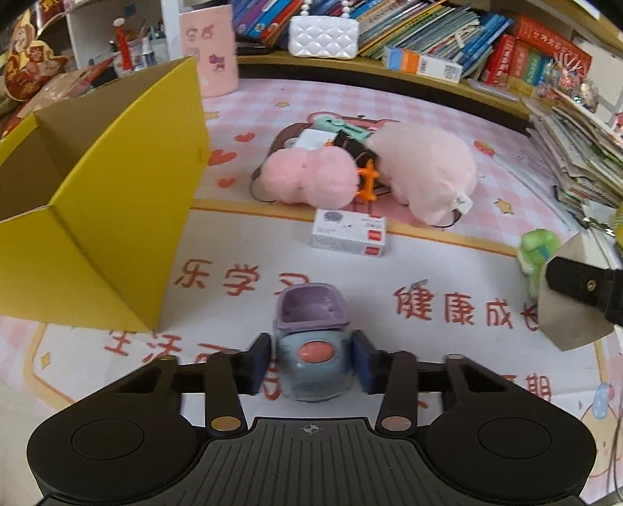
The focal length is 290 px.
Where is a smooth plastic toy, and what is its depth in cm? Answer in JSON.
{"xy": [312, 350], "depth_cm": 12.4}
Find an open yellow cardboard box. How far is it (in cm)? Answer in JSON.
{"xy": [117, 194], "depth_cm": 12.9}
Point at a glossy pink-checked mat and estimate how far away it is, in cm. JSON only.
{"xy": [428, 116], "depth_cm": 39.3}
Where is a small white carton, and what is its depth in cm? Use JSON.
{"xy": [349, 233], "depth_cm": 21.3}
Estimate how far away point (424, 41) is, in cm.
40.9
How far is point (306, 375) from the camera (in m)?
0.123
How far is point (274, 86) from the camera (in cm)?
43.4
